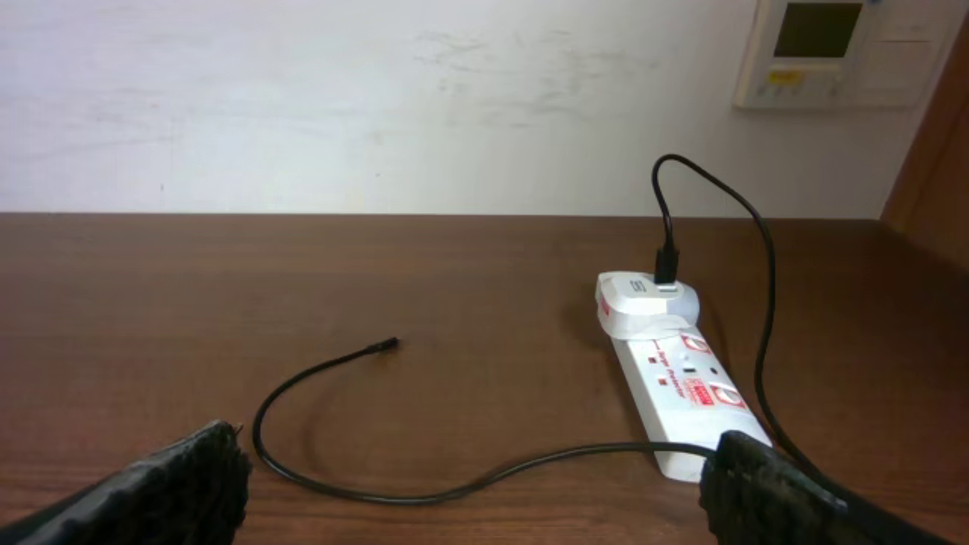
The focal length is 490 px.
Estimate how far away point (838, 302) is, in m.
0.472
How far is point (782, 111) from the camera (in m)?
0.578
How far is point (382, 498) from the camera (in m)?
0.273
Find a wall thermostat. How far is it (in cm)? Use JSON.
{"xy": [833, 52], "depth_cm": 54.1}
